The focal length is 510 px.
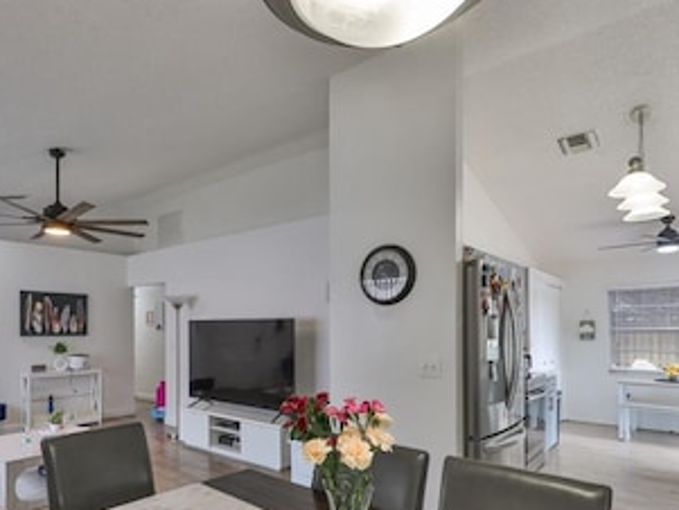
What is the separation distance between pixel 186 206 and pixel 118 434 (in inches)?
178

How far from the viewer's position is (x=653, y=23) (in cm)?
323

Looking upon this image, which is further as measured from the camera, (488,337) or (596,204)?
(596,204)

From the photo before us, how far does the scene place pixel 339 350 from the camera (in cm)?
325

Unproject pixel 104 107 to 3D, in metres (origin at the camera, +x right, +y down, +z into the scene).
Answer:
(-1.65, -1.00, 3.43)

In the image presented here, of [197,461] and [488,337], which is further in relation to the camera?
[197,461]

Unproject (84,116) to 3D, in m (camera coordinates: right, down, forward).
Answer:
(-1.85, -0.97, 3.53)

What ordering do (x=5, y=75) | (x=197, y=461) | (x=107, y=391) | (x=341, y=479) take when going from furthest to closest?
(x=107, y=391) > (x=197, y=461) > (x=5, y=75) > (x=341, y=479)

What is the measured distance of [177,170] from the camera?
503cm

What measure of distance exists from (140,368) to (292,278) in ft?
18.6

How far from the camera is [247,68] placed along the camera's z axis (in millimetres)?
3158

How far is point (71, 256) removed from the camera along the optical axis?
22.5 ft

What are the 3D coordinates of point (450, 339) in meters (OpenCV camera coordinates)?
(0.58, 0.49, 2.90)

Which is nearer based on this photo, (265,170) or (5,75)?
(5,75)

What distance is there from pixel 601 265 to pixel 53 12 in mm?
7048

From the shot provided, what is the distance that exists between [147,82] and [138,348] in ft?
23.6

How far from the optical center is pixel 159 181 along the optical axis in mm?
5382

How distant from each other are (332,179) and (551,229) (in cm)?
379

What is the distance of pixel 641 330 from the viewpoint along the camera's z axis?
7.21 meters

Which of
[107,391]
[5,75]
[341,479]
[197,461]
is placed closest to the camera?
[341,479]

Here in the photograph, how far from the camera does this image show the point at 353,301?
3244 mm

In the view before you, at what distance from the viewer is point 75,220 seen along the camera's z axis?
4301mm

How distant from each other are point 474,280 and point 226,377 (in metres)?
3.15
